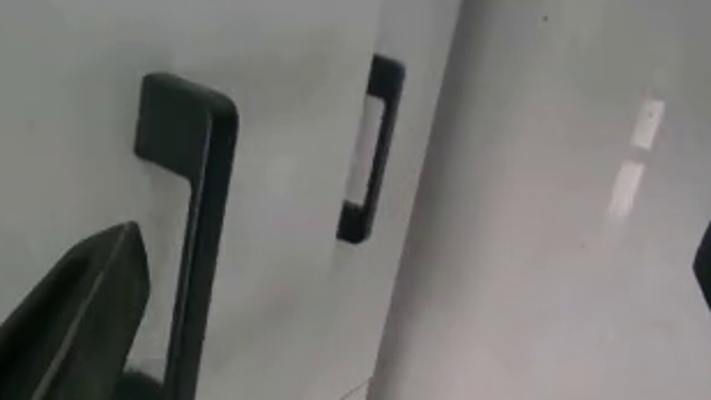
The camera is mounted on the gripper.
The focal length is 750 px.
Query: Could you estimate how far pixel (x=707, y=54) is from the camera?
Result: Roughly 53.4 cm
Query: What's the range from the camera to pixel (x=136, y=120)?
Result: Roughly 26.9 cm
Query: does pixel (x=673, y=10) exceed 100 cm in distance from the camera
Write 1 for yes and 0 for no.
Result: 0
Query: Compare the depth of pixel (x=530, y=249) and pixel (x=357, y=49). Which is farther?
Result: Pixel (x=530, y=249)
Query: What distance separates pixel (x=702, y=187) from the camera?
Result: Roughly 53.8 cm
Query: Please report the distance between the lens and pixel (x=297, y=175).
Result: Roughly 36.2 cm
